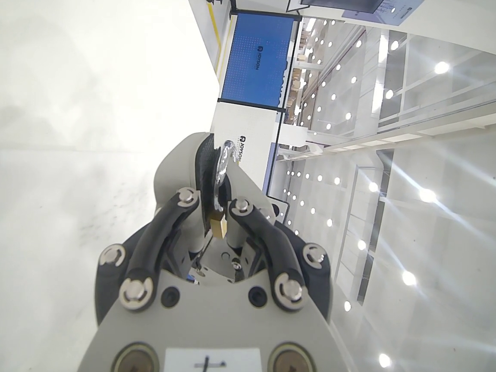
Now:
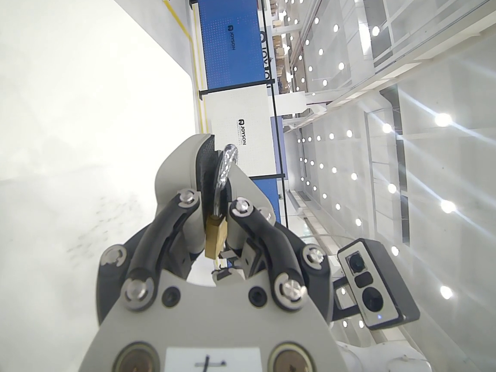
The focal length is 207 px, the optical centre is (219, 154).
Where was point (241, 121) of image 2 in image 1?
[242, 138]
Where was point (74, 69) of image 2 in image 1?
[140, 56]
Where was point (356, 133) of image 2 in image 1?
[343, 182]
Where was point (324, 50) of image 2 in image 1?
[337, 96]
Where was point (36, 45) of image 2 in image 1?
[119, 24]
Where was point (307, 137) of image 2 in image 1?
[296, 172]
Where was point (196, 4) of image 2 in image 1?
[235, 17]
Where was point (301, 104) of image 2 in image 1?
[301, 139]
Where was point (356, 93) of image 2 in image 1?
[355, 146]
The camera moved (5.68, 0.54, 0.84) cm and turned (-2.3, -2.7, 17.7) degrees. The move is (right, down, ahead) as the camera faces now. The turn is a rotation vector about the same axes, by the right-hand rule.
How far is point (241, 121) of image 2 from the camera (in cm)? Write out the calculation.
Same point in image 1: (242, 138)
Lens distortion: small
Without the rotation = (242, 138) rotated by (2.3, 2.7, -17.7) degrees = (245, 122)
Shift in x = 245 - 241 = 4 px, too small to triangulate
Estimated depth ~ 322.8 cm
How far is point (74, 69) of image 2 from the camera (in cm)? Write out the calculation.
Same point in image 1: (140, 56)
Lens distortion: too large to triangulate
Estimated depth ~ 24.3 cm
